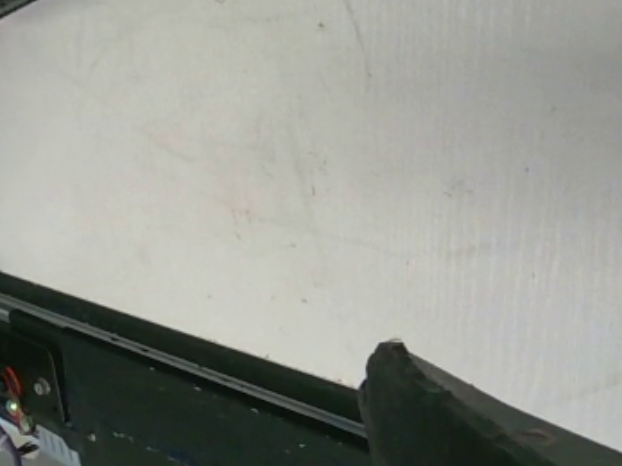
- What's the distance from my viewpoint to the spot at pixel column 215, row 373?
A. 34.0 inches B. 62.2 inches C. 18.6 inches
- C.
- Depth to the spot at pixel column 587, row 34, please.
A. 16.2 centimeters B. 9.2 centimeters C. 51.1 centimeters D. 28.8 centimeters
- D.
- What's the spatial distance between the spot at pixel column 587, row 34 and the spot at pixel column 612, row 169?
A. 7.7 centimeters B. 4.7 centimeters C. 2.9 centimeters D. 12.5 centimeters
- B.
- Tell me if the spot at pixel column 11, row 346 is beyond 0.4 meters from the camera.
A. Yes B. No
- A.
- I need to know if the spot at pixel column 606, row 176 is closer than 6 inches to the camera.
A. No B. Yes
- A.
